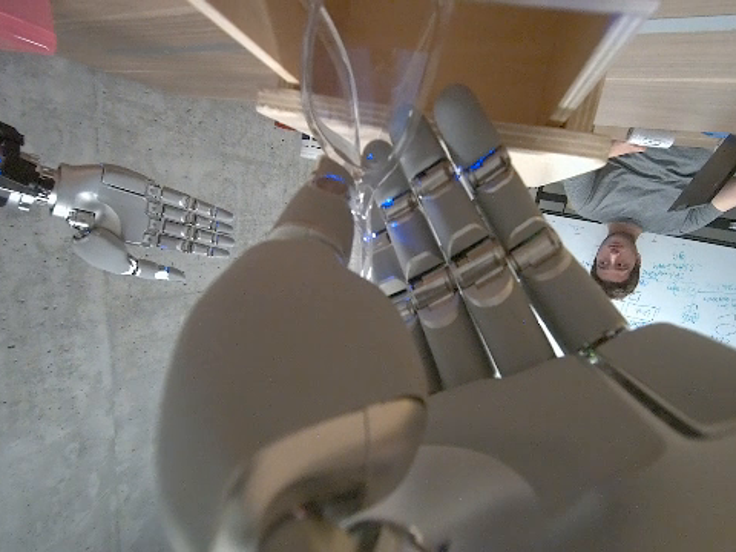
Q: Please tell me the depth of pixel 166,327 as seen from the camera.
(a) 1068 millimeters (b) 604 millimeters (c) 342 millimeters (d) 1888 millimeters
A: a
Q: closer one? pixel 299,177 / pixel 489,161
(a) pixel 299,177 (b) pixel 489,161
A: b
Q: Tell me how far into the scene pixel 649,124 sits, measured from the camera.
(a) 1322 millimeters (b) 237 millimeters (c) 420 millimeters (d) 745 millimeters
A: c
